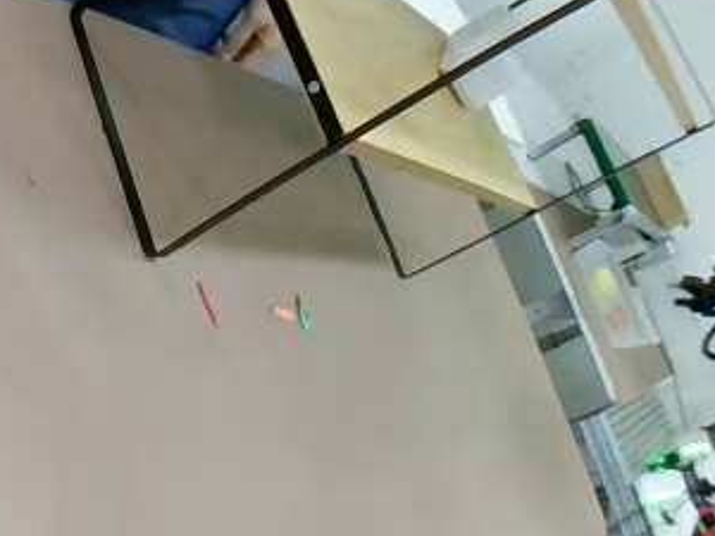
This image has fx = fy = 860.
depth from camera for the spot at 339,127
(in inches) about 18.9 in
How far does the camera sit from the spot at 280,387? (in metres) about 0.654 m
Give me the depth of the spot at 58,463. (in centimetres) about 42.7 cm
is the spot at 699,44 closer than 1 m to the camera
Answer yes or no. no
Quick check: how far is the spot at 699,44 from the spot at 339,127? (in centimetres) about 269.7 cm
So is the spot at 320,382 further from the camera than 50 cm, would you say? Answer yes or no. yes
